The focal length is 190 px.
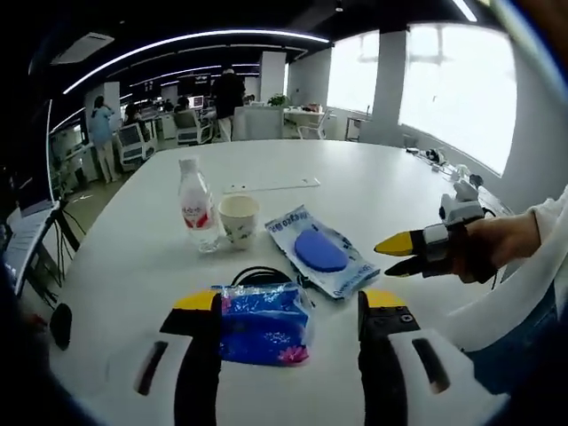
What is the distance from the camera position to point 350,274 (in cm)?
29.1

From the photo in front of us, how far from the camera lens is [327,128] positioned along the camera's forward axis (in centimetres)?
335.0

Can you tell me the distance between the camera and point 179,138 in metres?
2.398

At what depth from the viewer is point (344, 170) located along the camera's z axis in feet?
2.322

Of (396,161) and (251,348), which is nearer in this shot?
(251,348)

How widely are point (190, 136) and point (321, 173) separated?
2.581 m

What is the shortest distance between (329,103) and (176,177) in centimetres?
445.5

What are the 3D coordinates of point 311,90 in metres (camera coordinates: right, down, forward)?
(0.638, -3.475, 4.598)

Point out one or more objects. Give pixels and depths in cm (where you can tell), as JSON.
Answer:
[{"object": "blue tissue pack", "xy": [264, 324], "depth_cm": 19.3}, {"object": "coiled black cable", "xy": [260, 274]}, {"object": "white table", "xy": [373, 186], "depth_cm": 61.0}, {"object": "water bottle", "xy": [197, 216]}, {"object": "flat white strip", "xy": [271, 185], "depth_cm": 55.6}, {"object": "blue lid", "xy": [321, 253], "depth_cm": 32.9}]

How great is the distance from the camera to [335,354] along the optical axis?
187mm

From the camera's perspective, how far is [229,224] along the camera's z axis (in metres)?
0.299

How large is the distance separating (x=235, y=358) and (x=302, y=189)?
46.6cm

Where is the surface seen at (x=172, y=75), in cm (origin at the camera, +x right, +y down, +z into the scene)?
(-362.2, -417.2, 376.6)

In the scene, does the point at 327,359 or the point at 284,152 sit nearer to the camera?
the point at 327,359

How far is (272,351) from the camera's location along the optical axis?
0.578 ft

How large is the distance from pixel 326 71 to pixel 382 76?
2177mm

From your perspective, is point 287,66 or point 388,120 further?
point 287,66

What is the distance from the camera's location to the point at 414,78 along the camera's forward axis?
1682mm
